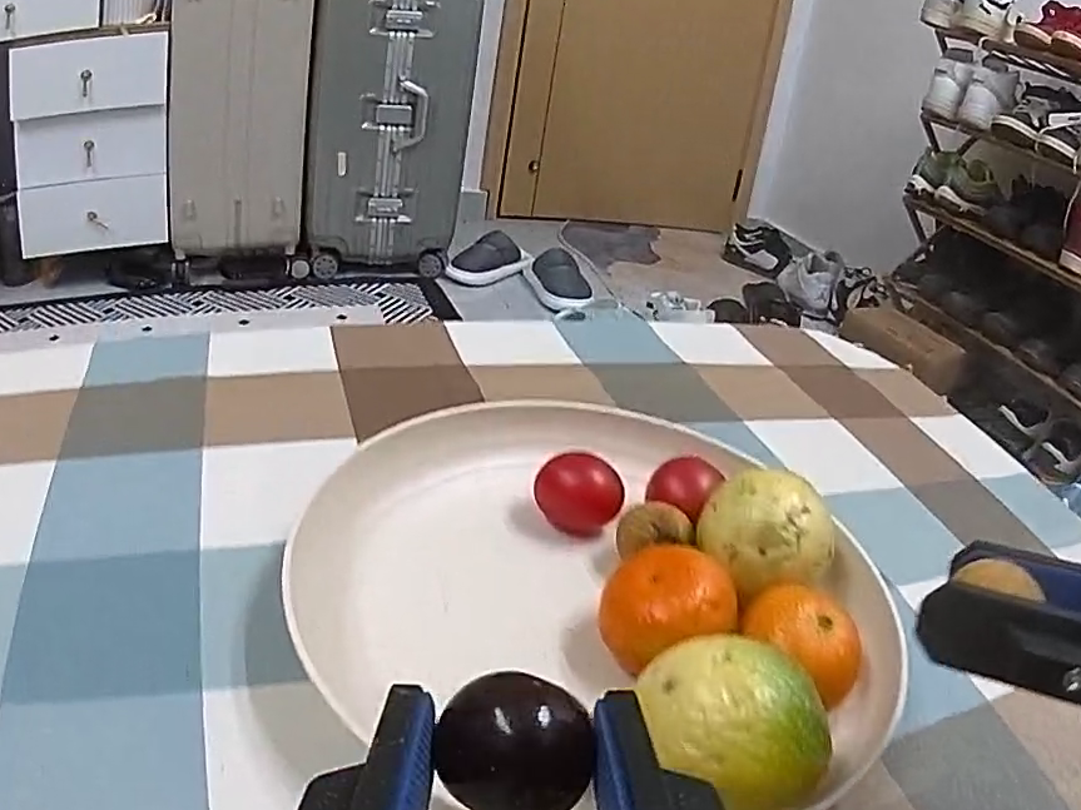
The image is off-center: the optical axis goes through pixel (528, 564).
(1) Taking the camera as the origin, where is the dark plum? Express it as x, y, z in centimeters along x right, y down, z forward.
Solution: 0.1, 3.5, 11.1
